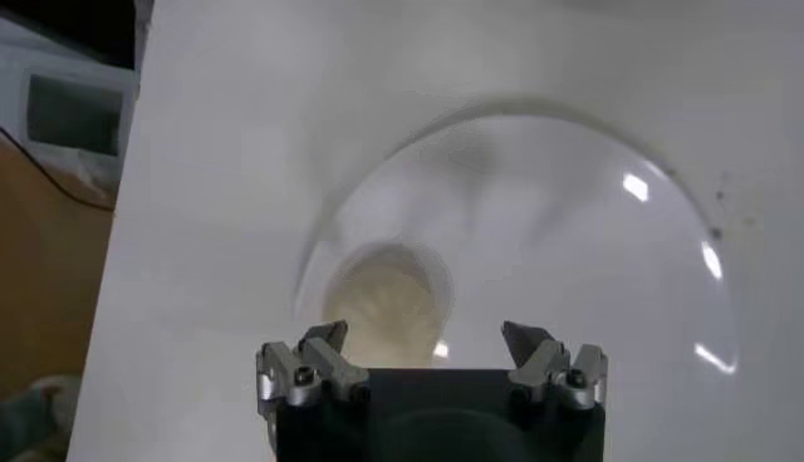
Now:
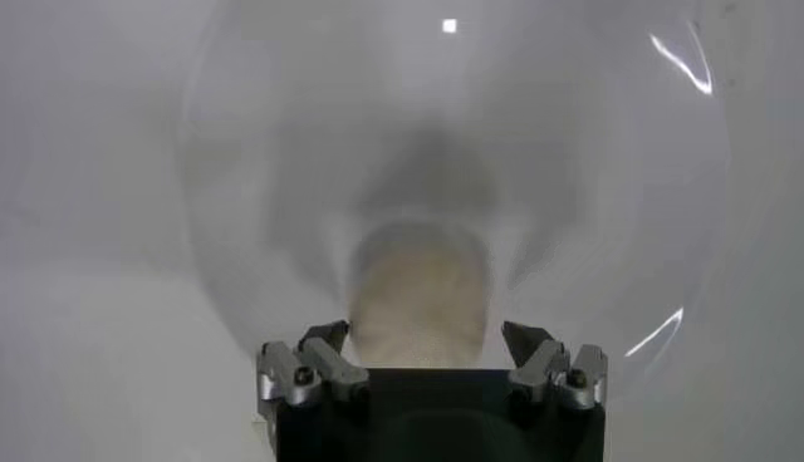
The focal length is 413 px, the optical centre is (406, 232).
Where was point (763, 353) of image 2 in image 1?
out of view
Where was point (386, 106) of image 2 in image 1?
[461, 272]
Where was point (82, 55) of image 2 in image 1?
[232, 206]
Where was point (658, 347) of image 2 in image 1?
out of view
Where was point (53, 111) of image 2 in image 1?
[203, 245]
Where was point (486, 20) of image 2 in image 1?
[551, 214]
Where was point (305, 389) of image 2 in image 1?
on the gripper
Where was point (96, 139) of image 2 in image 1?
[230, 270]
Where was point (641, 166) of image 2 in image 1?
[666, 345]
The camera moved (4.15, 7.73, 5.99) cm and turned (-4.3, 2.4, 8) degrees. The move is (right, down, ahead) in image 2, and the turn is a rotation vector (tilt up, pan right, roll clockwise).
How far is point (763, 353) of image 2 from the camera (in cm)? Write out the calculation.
Match in image 1: out of view, so can't triangulate
Depth by eye ~ 28.4 cm
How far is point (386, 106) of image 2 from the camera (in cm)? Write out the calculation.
Match in image 1: (461, 272)
Lens distortion: small
Corrected for the turn = (461, 272) rotated by (4.3, -2.4, -8) degrees = (446, 234)
Parallax in y = 234 - 106 = 128 px
Pixels from centre = 234 - 232 = 2 px
Depth = (focal length * move down - pixels from centre * move ahead) / parallax = (413 * 7.73 - 2 * 5.99) / 128 = (3192.49 - 11.98) / 128 = 3180.51 / 128 = 24.8 cm
